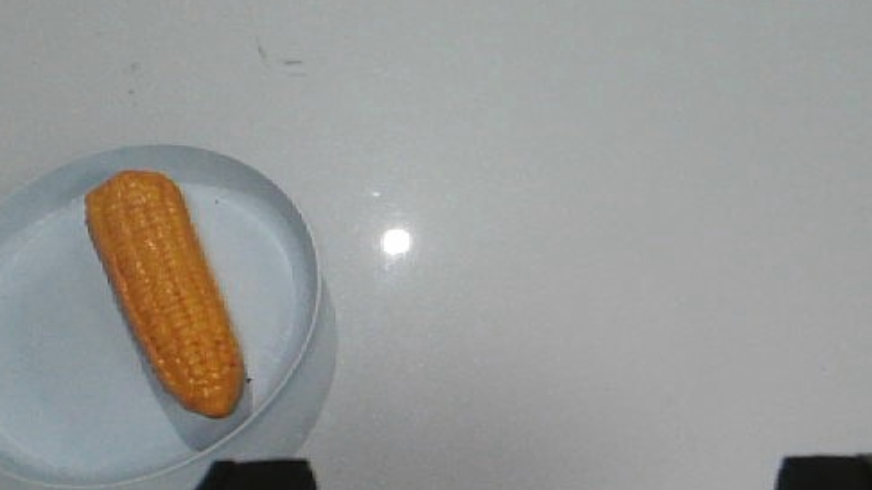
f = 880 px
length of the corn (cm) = 12.9
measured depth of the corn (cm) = 41.5
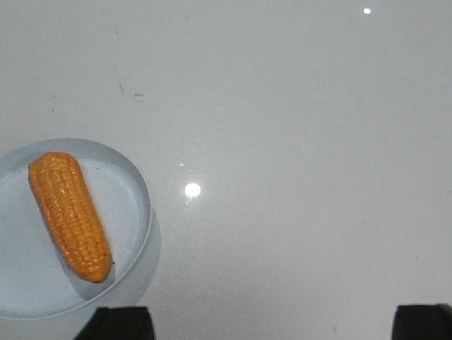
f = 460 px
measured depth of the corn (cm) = 41.5
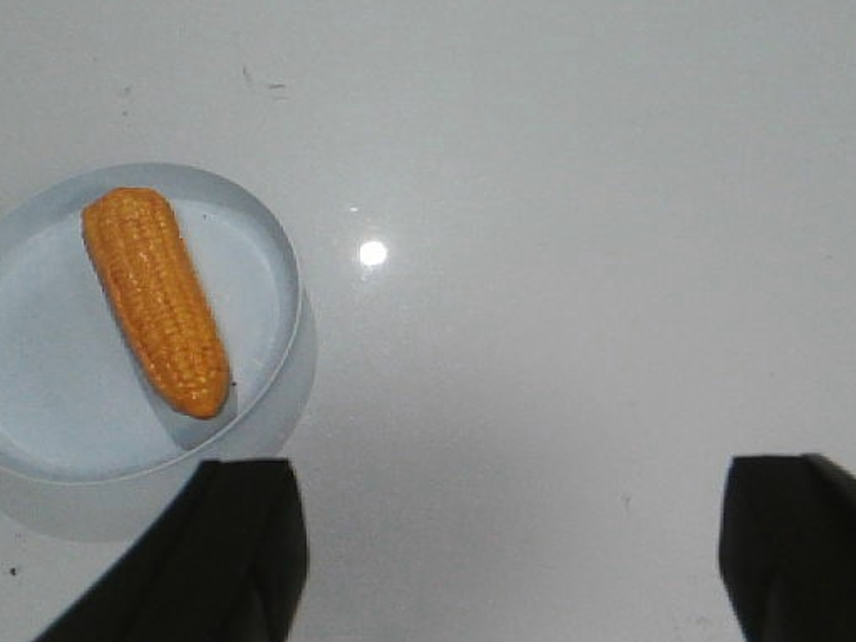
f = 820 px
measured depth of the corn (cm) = 41.5
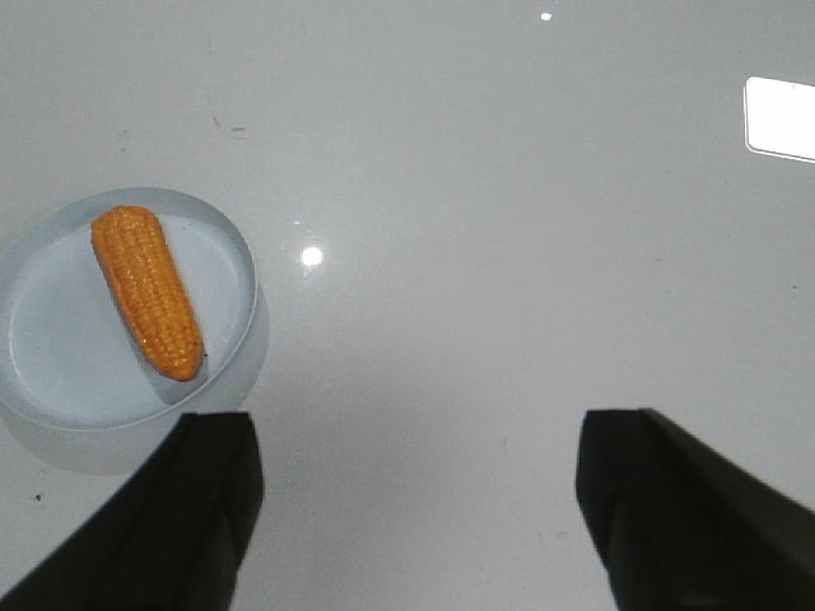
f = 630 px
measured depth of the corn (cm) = 41.7
